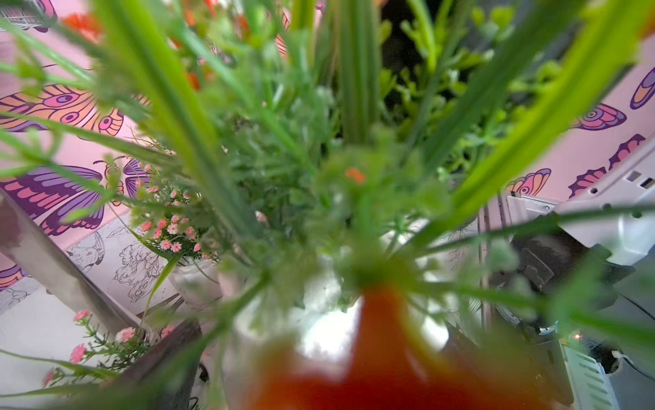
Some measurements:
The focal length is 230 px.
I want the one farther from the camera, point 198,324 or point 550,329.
Point 550,329.
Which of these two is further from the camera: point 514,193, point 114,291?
Point 514,193.
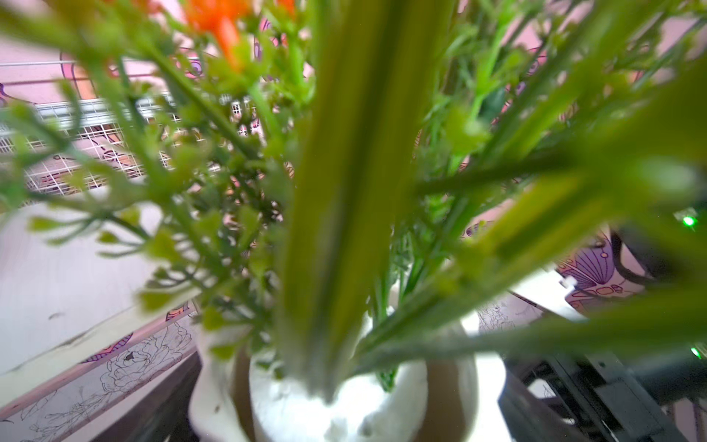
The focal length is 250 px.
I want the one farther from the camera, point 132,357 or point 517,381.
Point 132,357.
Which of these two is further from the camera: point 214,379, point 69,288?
Point 69,288.
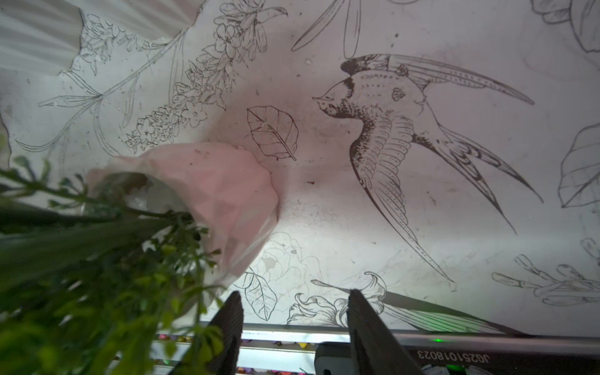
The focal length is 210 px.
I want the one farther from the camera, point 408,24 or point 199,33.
Point 199,33.
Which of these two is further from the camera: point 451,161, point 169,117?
Point 169,117.
